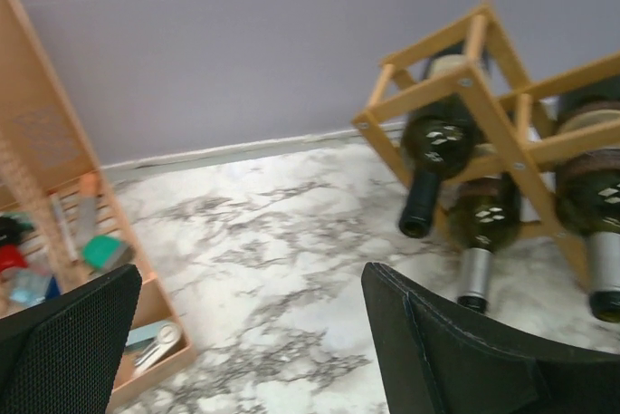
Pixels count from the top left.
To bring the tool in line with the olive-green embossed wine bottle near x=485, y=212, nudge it right.
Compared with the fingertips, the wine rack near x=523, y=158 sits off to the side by 10 inches to the right.
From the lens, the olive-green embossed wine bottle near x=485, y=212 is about 16 inches away.
